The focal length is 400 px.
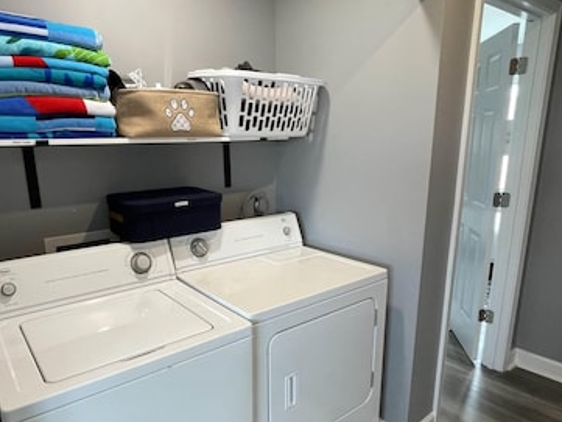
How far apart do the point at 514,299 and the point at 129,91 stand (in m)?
2.40

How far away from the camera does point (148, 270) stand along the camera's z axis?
60.3 inches

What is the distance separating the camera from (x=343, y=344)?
153 cm

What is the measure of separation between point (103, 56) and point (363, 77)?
106 centimetres

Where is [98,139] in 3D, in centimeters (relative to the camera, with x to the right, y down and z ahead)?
(-63, -24, 133)

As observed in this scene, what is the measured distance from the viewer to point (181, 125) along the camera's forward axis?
58.0 inches

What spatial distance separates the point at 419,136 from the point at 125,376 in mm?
1334

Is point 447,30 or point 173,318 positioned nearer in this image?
point 173,318

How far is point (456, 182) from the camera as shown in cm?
175

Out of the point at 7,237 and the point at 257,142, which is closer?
the point at 7,237

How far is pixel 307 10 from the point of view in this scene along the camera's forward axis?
1995 mm

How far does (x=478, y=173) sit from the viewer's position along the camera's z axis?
2.66 metres

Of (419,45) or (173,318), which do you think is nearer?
(173,318)

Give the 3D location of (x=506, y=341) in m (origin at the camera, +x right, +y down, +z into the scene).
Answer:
(1.35, 0.80, 2.51)

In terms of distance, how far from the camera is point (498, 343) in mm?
2526

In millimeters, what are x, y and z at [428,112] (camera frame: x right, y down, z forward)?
(544, -363, 1570)

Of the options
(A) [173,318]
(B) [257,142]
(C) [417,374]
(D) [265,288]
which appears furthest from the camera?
(B) [257,142]

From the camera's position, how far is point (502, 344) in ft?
8.25

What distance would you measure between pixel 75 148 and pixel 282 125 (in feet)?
2.91

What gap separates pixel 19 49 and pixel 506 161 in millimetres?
2416

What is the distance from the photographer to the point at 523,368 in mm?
2577

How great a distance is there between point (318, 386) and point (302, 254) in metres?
0.66

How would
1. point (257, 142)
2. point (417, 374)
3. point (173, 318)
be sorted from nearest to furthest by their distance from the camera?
1. point (173, 318)
2. point (417, 374)
3. point (257, 142)
